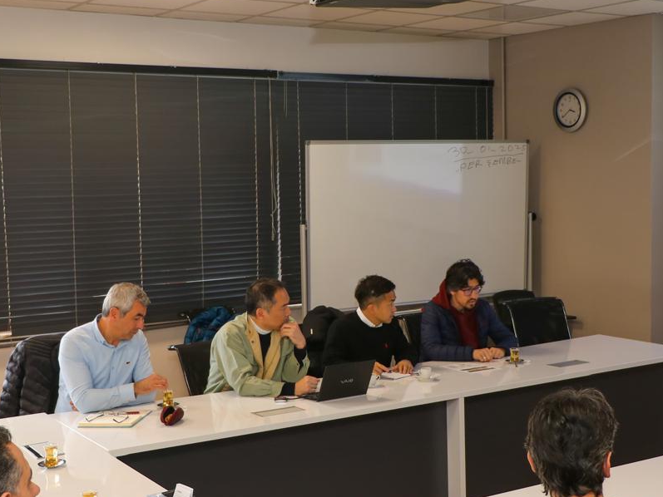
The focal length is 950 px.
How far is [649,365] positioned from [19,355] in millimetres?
3216

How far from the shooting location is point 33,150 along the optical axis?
5813mm

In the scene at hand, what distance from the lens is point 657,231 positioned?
21.5 feet

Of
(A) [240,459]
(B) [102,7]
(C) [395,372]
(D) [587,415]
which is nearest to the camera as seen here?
(D) [587,415]

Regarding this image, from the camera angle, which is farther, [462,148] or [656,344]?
[462,148]

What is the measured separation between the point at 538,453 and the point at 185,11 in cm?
456

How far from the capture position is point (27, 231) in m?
5.82

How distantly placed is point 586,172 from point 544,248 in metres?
0.75

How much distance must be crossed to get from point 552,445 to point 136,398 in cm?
255

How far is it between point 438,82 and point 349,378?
12.5ft

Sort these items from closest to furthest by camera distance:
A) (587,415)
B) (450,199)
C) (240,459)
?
(587,415), (240,459), (450,199)

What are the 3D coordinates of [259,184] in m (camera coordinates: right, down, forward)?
(-0.50, -0.44, 6.62)

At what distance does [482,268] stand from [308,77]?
1.94 meters

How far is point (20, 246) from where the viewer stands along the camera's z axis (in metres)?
5.80

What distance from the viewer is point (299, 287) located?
6778mm

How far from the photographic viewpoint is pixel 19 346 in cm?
447

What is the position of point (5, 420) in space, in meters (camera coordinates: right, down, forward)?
(-1.36, 0.72, 4.00)

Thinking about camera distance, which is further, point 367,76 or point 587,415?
point 367,76

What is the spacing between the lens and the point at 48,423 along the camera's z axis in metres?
3.91

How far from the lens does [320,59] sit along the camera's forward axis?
6.86 meters

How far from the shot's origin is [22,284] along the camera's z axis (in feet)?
19.1

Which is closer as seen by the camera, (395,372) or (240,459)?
(240,459)

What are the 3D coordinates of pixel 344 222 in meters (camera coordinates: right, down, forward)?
(0.09, -0.18, 6.55)
